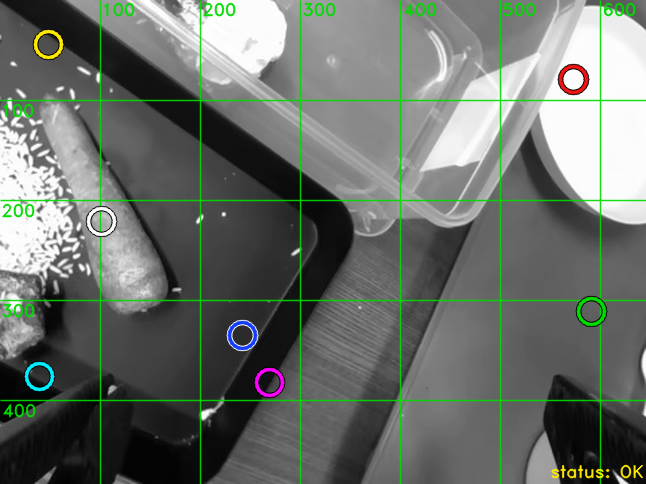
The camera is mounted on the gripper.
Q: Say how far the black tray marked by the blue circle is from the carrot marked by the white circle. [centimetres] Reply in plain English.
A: In the real scene, the black tray marked by the blue circle and the carrot marked by the white circle are separated by 10.9 centimetres, point to point.
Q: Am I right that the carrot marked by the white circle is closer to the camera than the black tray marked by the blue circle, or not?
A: Yes
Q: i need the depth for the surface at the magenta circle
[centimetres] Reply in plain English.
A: The surface at the magenta circle sits 25.2 centimetres from the camera.
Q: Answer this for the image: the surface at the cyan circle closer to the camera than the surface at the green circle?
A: Yes
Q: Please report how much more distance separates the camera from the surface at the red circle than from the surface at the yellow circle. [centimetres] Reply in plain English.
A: The offset in depth of the surface at the red circle relative to the surface at the yellow circle is 11.3 centimetres.
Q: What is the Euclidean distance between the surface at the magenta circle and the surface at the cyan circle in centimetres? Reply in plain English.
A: The vector from the surface at the magenta circle to the surface at the cyan circle has a length of 12.8 centimetres.
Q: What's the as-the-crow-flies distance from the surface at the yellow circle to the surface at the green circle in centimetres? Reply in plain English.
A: The Euclidean distance from the surface at the yellow circle to the surface at the green circle measures 45.1 centimetres.
